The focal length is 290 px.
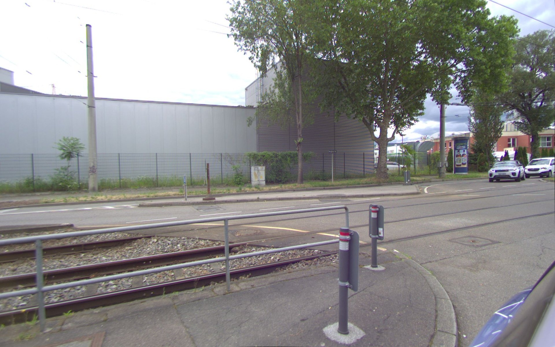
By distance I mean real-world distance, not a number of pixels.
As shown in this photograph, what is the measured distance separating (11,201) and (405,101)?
31684 millimetres

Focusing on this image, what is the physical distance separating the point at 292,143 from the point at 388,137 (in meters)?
9.17

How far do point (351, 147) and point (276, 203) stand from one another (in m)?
22.6

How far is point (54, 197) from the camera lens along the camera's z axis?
16477 mm

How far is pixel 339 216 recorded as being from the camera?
8681mm

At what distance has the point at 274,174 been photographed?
25.0 metres

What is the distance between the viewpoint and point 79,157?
22535mm

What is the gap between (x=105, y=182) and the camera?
2071cm

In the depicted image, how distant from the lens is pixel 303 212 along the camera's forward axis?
9428 millimetres

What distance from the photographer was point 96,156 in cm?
2302

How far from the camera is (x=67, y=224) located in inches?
323

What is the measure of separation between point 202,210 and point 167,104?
16862mm

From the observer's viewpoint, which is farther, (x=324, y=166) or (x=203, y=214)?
(x=324, y=166)

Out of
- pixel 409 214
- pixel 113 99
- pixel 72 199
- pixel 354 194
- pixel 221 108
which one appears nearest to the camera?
pixel 409 214

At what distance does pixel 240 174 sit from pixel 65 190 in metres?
12.3

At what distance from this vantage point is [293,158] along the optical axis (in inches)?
1028

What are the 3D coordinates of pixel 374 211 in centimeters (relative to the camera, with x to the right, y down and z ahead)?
(326, 128, 932)

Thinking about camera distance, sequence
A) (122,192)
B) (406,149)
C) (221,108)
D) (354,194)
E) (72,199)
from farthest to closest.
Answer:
(406,149), (221,108), (122,192), (72,199), (354,194)

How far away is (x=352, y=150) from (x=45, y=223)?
2907 cm

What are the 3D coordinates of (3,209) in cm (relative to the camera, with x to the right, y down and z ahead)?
(-1366, 190, 1451)

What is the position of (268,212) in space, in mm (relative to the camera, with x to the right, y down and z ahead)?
(-169, 1350, 9534)

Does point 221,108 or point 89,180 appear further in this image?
point 221,108
